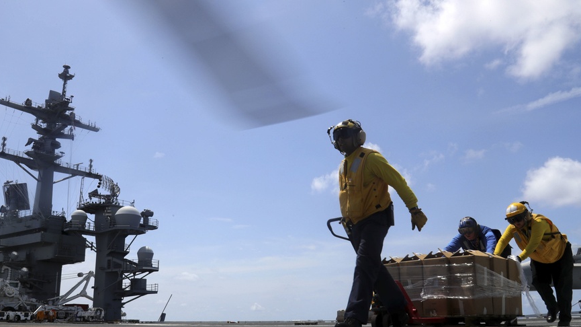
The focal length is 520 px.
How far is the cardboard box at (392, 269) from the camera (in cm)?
661.7
